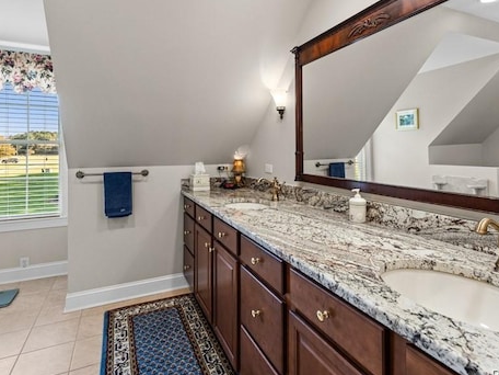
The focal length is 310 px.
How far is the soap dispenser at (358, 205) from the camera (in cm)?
161.2
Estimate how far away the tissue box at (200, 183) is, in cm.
281.6
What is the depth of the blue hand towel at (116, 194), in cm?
264.8
